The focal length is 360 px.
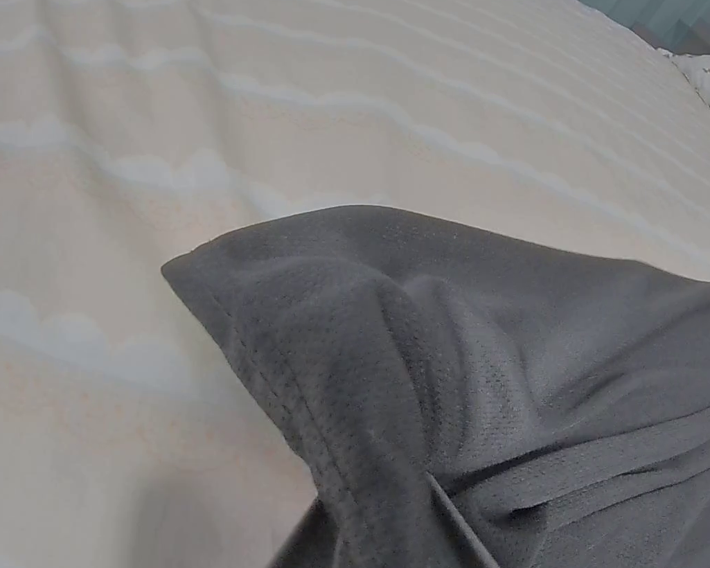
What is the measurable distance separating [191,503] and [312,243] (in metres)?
0.095

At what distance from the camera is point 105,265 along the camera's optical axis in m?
0.109

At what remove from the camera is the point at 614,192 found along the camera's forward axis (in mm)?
224

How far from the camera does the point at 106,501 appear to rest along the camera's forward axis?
78 mm

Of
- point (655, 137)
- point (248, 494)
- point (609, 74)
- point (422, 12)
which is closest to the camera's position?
point (248, 494)

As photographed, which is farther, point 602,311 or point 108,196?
point 602,311

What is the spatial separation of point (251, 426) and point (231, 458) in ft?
0.035

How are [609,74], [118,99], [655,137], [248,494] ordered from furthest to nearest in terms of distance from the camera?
[609,74] → [655,137] → [118,99] → [248,494]

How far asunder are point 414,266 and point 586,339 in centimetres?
9.4

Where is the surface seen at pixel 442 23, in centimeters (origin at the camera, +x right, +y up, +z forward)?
(8.0, 25.1, 29.3)

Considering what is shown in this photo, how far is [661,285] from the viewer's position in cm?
18.7

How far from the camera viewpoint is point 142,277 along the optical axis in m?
0.111

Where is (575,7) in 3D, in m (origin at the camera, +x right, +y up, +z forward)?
(0.581, 0.753, 0.713)

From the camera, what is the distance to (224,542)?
3.21 inches

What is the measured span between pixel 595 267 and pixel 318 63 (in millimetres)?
203

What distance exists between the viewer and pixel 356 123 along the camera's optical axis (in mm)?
176

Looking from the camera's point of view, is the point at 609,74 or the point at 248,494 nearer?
the point at 248,494

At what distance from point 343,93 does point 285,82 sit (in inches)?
1.26

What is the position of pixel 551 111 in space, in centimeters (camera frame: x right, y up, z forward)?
(16.2, 14.6, 25.8)

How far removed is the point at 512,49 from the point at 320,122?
28.3cm

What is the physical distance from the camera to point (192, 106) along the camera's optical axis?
0.153m

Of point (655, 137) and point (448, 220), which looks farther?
point (655, 137)

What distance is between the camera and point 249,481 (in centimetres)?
9.1
